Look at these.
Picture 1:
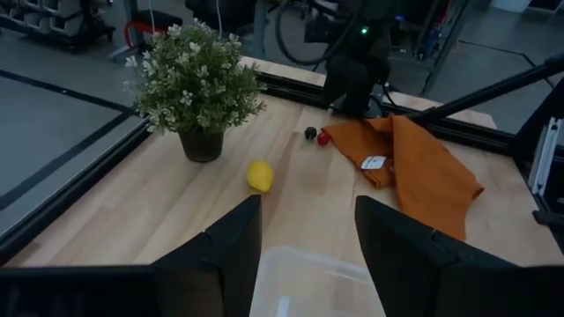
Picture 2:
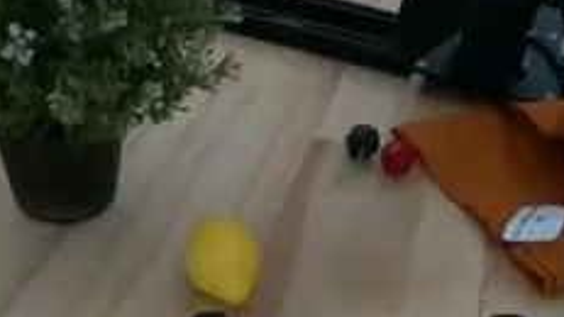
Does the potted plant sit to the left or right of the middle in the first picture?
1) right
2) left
2)
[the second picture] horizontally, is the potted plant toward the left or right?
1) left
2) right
1)
